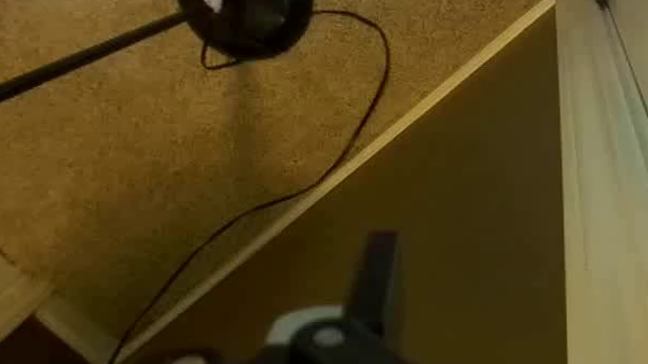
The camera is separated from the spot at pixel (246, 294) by 3.9 ft.
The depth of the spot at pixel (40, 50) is 5.0 ft.
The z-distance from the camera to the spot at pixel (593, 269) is 1.3 ft.
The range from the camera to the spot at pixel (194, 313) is 4.6 ft.
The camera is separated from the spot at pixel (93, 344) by 5.7 ft.
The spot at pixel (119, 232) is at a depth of 5.4 ft.
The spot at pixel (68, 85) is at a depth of 5.1 ft.
